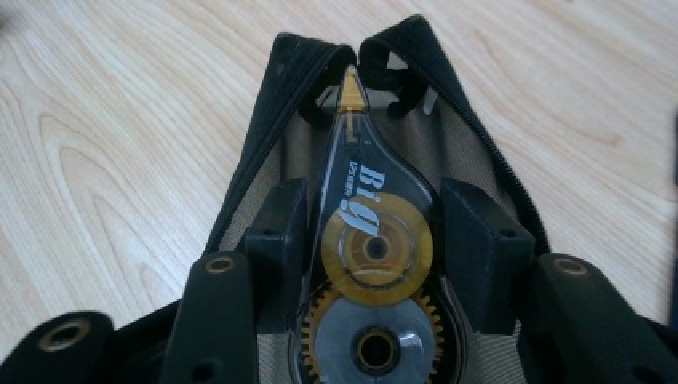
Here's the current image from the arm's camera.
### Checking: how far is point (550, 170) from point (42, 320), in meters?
0.262 meters.

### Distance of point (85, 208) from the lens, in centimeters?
18.3 centimeters.

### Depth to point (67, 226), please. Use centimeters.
18.1 centimeters.

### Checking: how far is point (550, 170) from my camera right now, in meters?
0.176 meters.

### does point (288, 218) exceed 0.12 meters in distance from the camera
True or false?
False.

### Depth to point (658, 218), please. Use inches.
6.5 inches.

